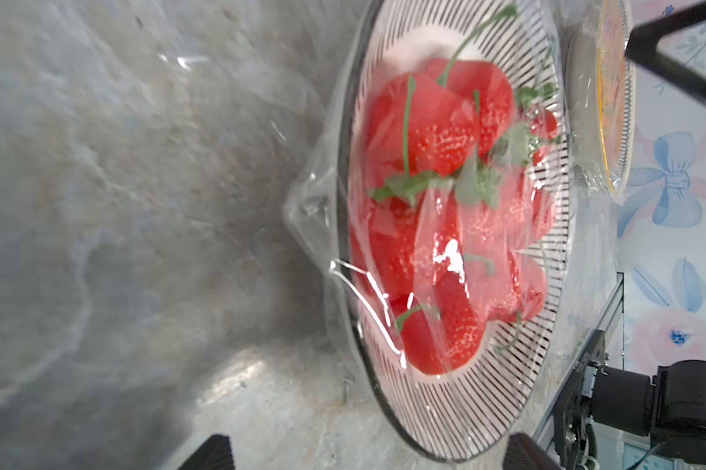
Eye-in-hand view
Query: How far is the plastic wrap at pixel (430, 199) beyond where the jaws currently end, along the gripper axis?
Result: about 5.5 cm
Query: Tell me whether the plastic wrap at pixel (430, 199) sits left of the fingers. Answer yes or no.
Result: no
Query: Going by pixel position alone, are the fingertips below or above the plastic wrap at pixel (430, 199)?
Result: below
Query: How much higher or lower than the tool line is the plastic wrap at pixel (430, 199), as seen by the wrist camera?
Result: up by 4.5 cm
